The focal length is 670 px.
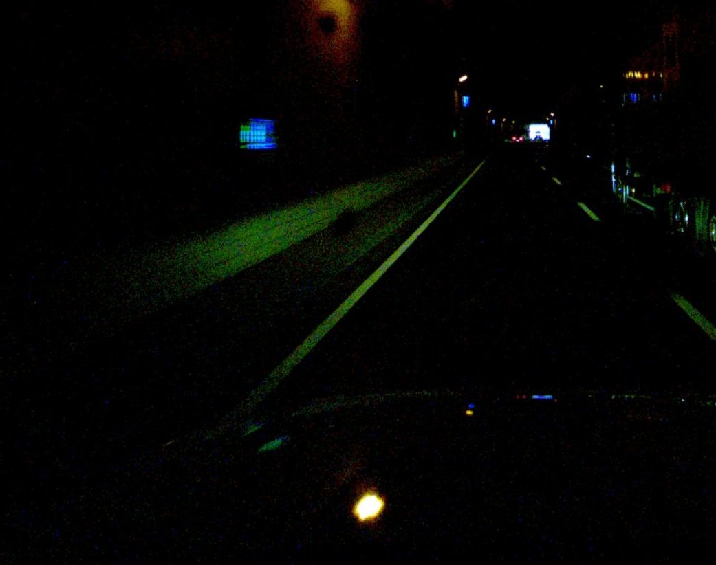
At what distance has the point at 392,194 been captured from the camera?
1523cm

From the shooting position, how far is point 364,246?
911 cm

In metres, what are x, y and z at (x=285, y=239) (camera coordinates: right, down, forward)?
(-0.85, -0.51, 8.43)

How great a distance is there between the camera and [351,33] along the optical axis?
11.0 m

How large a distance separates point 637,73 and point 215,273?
729 centimetres

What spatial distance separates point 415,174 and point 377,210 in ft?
20.8

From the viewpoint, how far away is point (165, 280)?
5.77 m

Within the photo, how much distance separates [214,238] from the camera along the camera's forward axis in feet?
21.4

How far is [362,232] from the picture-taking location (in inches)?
391

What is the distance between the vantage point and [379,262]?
8585mm

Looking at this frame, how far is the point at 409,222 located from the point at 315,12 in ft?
14.4

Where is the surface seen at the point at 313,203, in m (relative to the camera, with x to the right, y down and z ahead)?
(-0.61, -1.06, 9.44)

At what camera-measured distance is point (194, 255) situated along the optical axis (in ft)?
20.3

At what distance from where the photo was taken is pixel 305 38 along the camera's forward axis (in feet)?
28.1

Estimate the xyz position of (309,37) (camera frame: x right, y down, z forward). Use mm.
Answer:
(-708, -3184, 8829)
